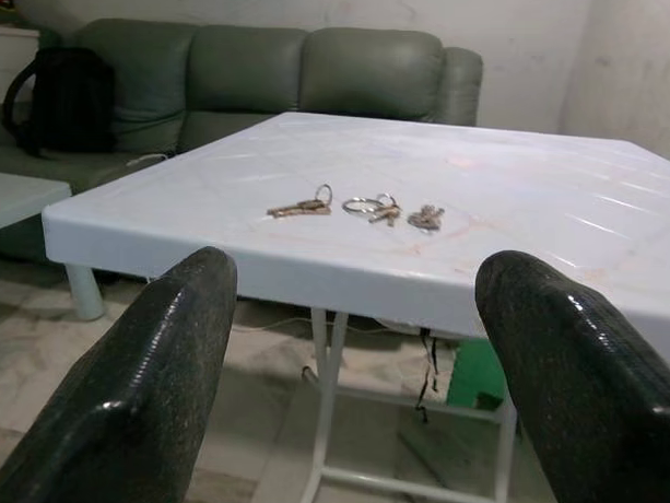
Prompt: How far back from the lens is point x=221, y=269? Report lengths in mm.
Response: 92 millimeters

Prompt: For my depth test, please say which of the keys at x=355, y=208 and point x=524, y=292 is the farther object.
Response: the keys at x=355, y=208

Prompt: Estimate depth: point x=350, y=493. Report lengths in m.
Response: 0.952 meters

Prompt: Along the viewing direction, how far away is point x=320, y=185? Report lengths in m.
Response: 0.502 meters

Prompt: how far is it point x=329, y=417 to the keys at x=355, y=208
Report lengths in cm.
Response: 53.7 centimeters

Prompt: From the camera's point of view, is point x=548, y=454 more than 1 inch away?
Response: yes

